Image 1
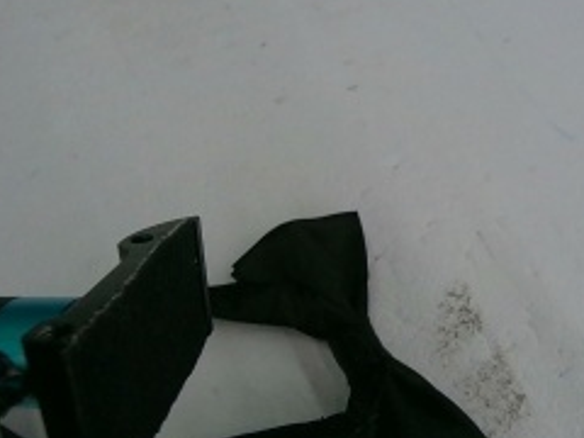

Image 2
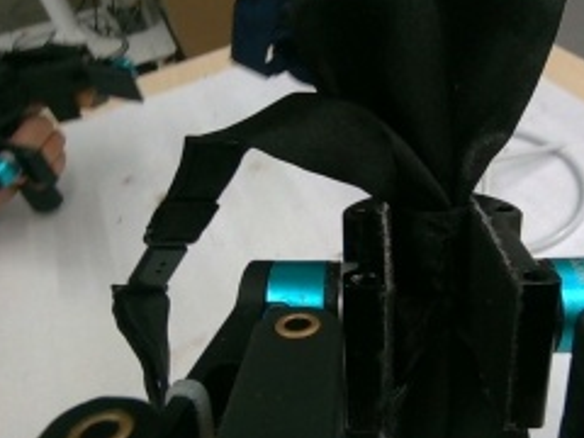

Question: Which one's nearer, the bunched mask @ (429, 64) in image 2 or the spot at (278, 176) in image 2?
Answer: bunched mask @ (429, 64) in image 2

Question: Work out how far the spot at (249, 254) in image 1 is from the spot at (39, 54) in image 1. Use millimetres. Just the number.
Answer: 128

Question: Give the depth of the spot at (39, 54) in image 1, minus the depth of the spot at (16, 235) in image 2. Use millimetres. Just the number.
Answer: -209

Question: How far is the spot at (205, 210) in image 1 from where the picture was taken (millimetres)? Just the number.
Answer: 202

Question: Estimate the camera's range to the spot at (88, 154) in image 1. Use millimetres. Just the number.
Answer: 211

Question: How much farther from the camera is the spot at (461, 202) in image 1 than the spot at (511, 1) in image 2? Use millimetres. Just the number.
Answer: 136

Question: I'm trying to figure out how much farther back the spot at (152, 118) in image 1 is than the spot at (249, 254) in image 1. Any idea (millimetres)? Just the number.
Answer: 38

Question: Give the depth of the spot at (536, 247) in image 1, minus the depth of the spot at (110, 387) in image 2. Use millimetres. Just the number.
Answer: -117

